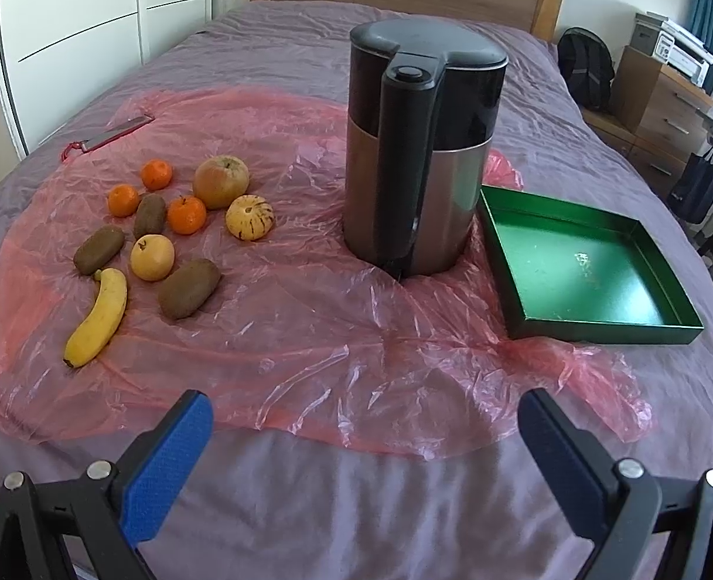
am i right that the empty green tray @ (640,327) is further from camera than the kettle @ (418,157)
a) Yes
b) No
a)
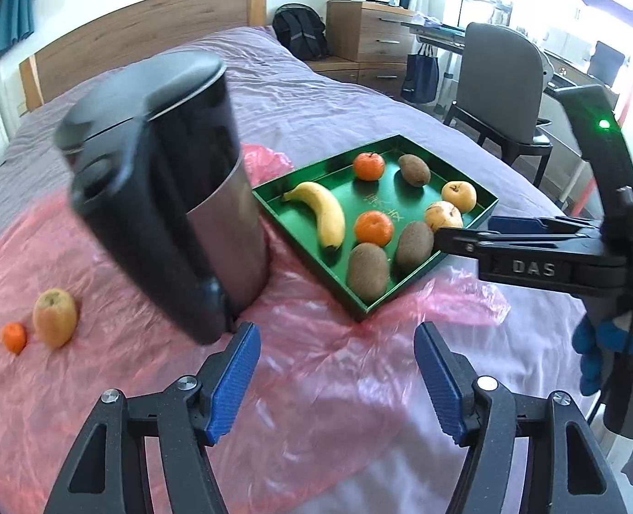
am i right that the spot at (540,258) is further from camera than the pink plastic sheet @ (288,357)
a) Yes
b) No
b)
